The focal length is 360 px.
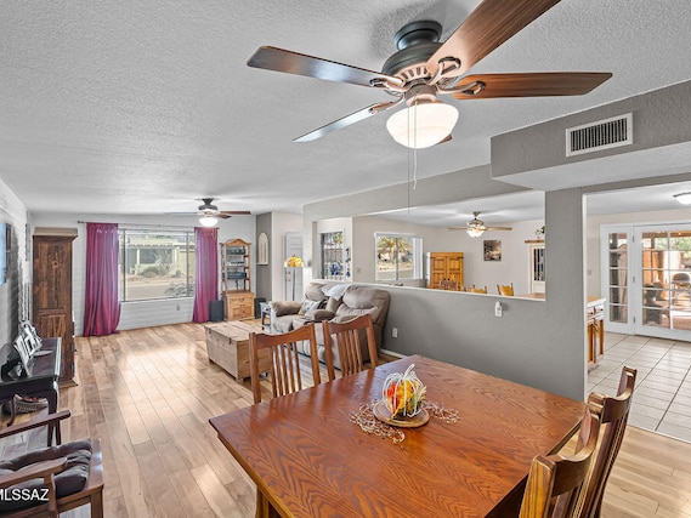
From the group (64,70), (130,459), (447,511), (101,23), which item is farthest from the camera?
(130,459)

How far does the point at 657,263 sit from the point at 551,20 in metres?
6.61

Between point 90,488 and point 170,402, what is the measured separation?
85.6 inches

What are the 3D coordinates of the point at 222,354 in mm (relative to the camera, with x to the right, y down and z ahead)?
(-1528, 1189, 4417)

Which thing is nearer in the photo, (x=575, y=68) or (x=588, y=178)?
(x=575, y=68)

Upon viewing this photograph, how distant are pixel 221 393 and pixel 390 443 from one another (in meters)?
2.85

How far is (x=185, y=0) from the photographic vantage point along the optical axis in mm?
1209

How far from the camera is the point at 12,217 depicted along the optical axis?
410cm

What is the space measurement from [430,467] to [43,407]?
13.3 ft

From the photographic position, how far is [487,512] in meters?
1.05

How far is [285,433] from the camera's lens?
4.83 ft

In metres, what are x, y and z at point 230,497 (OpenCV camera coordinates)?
(-0.70, 1.45, 2.16)

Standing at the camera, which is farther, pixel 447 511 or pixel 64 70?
pixel 64 70

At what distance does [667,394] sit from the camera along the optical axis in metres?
3.85

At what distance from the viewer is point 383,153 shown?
3301 mm

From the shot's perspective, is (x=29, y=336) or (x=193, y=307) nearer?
(x=29, y=336)

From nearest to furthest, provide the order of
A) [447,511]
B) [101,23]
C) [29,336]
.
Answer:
[447,511], [101,23], [29,336]

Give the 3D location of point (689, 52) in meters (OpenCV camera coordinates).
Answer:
(1.54, -0.93, 1.70)

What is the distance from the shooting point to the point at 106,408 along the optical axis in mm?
3396

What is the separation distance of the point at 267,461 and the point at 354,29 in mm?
1659

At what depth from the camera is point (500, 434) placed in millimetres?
1517

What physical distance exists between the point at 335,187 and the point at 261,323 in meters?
3.82

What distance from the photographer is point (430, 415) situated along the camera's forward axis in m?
1.67
